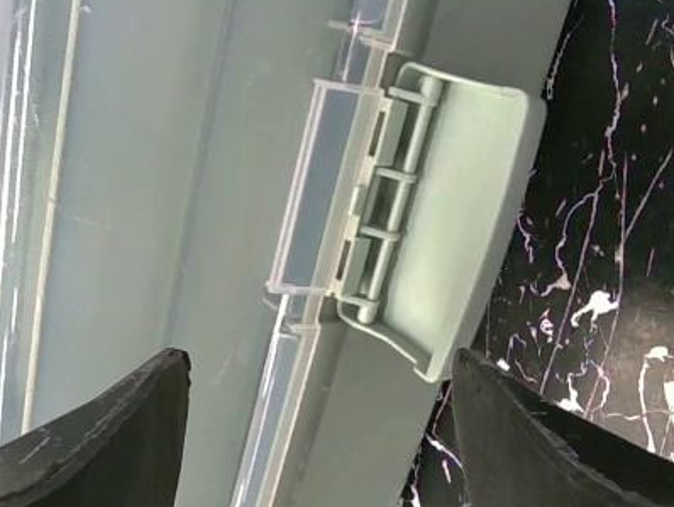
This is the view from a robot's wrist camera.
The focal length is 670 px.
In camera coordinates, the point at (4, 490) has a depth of 7.2 cm.
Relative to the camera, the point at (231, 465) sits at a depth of 24.5 cm.
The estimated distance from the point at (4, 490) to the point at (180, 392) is 6.5 cm.
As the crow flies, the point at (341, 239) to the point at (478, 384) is 10.3 cm.
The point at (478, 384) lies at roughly 12.4 cm from the camera.
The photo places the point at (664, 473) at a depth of 8.0 cm.
